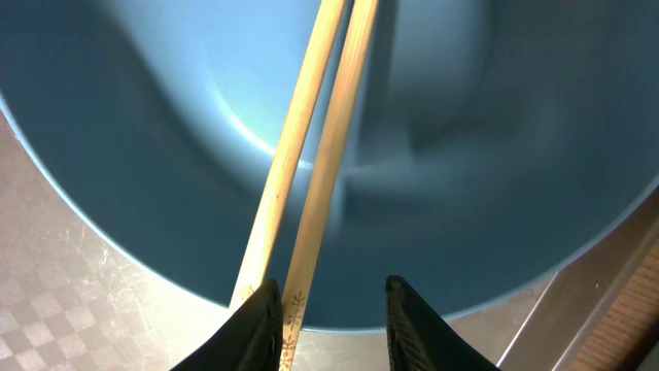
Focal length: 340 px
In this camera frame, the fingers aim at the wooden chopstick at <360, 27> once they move up.
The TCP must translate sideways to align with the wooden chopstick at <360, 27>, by 0.4 in to the right.
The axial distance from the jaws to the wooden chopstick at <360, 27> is 1.4 in.
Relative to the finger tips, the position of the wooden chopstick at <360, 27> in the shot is higher.
